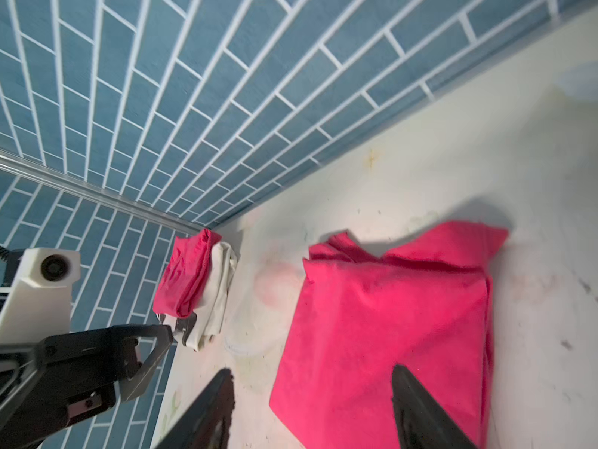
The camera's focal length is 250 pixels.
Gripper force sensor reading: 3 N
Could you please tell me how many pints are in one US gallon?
Eight pints
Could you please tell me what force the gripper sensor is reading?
3 N
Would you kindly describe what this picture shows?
A robot gripper is above a pale, stained surface with a pink cloth laid on it, while more folded cloth and another robot arm are at the left in front of a blue tiled wall.
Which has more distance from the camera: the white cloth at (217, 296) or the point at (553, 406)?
Of the pair the point at (553, 406) and the white cloth at (217, 296), the one farther out is the white cloth at (217, 296).
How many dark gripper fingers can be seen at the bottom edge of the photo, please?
Two
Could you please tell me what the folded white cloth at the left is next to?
A folded pink cloth
